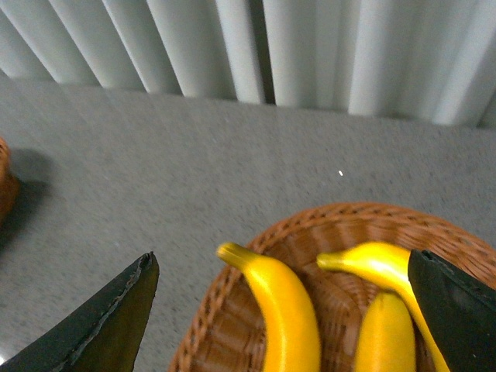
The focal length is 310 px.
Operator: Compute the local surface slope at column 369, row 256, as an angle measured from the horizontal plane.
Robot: ~24°.
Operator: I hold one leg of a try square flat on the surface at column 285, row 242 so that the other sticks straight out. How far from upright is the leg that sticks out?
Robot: ~71°.
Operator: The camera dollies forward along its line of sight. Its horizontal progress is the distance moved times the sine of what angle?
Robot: ~39°.
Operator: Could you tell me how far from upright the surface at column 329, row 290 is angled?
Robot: ~86°.
